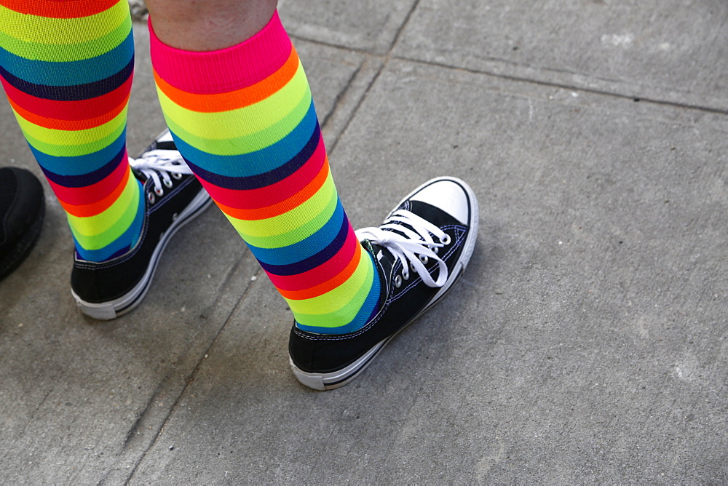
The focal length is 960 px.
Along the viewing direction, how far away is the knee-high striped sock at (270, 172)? around 796 millimeters
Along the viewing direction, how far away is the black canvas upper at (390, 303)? around 995 millimeters
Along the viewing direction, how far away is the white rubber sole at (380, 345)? around 1021 millimeters
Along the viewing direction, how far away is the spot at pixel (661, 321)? around 1017 millimeters
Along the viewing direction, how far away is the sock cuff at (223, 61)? around 747 millimeters
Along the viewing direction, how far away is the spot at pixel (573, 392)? around 977 millimeters
